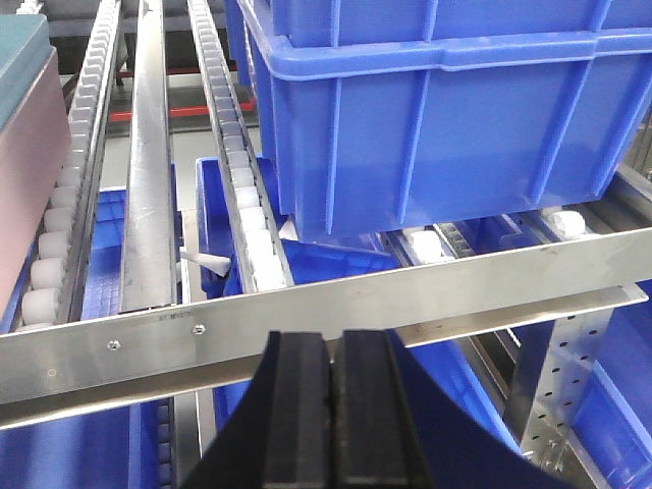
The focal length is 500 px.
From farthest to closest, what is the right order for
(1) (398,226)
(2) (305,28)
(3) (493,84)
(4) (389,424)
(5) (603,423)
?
(5) (603,423), (1) (398,226), (3) (493,84), (2) (305,28), (4) (389,424)

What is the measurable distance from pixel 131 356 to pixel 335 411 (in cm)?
32.4

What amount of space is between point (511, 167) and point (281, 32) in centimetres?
23.2

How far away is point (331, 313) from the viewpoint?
0.40m

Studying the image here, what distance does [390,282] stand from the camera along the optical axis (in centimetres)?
39.3

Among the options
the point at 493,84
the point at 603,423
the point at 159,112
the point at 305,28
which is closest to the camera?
the point at 305,28

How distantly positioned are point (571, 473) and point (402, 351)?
0.88 meters

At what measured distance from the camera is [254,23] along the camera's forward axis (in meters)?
0.39

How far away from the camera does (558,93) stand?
412mm

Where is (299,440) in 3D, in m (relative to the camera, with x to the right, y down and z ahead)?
(-0.004, 0.033, 0.079)

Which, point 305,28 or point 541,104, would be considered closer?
point 305,28

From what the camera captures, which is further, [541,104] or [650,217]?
[650,217]

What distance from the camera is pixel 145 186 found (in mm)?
465

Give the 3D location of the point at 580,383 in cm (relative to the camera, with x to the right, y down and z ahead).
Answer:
(34.4, 21.0, 68.5)

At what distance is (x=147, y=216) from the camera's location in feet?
1.41

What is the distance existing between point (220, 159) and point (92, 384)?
0.27 metres

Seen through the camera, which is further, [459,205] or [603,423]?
[603,423]

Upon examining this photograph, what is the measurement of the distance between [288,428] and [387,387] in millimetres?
20

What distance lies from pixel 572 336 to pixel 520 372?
188mm

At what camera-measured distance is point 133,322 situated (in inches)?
13.83

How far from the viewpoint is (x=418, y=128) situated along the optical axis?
39.7 centimetres

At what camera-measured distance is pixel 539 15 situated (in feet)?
1.21

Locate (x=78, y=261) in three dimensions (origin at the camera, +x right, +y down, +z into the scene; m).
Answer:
(-0.217, 0.030, 0.449)
